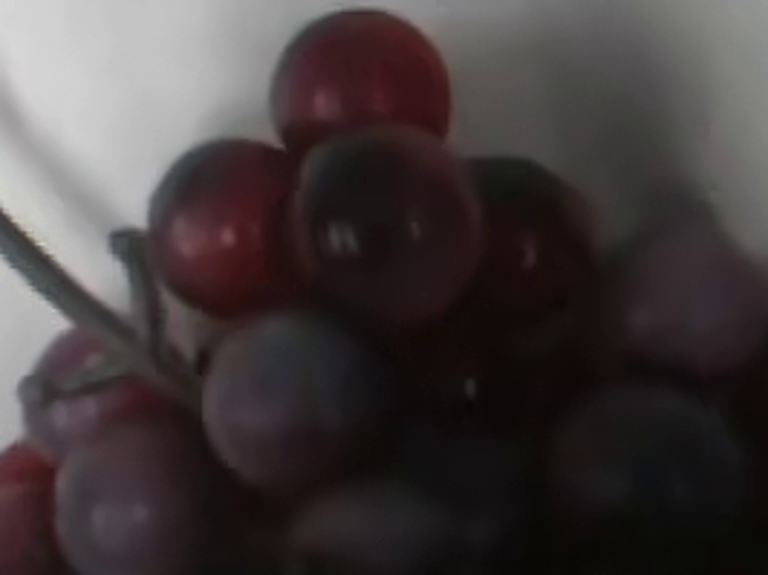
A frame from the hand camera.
The real-world width of the grape is close to 0.017 m.
Seen from the camera, the grape lies at a depth of 0.121 m.
